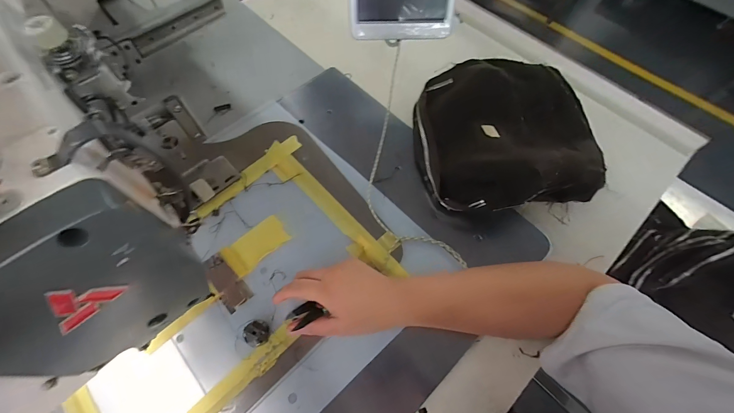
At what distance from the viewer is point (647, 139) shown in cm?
53.6

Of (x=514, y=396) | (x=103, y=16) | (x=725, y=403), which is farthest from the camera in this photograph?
(x=103, y=16)

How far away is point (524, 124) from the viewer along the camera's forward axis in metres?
0.464

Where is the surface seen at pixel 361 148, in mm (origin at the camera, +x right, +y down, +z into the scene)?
(-8, -88, 489)

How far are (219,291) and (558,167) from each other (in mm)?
452

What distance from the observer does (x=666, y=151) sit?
1.752ft

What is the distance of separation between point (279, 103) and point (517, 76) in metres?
0.383

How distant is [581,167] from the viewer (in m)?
0.418

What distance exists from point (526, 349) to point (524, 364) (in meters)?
0.017

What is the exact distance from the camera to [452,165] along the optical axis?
443 millimetres

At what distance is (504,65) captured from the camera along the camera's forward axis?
0.502 metres

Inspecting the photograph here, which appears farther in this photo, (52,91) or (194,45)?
(194,45)

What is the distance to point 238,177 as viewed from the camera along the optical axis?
44.8cm

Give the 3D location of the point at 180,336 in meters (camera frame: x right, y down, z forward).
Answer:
(-0.216, 0.150, 0.369)

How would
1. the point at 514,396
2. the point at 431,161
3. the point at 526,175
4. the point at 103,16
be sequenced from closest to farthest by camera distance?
the point at 514,396 → the point at 526,175 → the point at 431,161 → the point at 103,16

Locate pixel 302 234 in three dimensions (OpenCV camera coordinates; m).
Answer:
(-0.085, 0.037, 0.424)

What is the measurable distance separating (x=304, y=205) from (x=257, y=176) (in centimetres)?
8.8

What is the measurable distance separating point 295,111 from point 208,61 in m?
0.199

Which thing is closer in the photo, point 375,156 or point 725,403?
point 725,403

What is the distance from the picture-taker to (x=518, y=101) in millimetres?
486

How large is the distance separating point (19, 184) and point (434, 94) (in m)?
0.460

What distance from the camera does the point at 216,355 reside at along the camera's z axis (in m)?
0.361

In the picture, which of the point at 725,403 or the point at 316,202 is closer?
the point at 725,403
